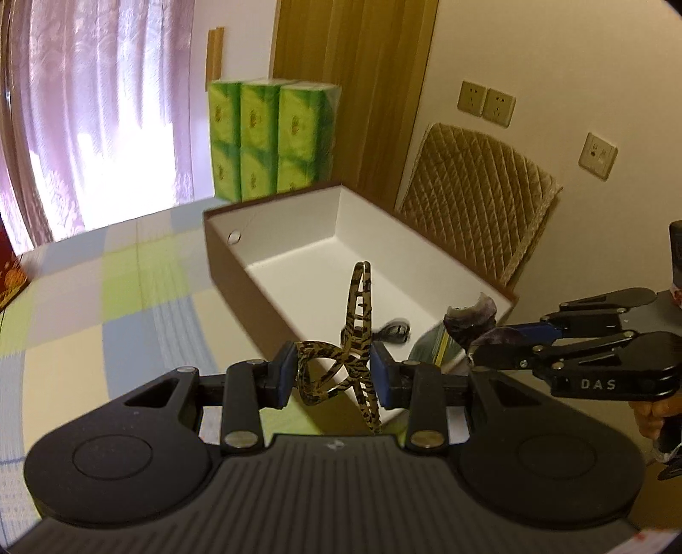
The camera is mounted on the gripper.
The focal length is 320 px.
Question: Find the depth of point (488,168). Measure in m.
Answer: approx. 0.713 metres

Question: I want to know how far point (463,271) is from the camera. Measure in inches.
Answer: approx. 15.1 inches

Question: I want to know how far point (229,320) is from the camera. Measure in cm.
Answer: approx. 40.4 centimetres

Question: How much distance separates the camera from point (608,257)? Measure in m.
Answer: approx. 0.550 metres

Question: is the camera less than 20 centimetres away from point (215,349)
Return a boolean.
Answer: false

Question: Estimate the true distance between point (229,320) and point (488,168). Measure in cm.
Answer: approx. 69.6 centimetres

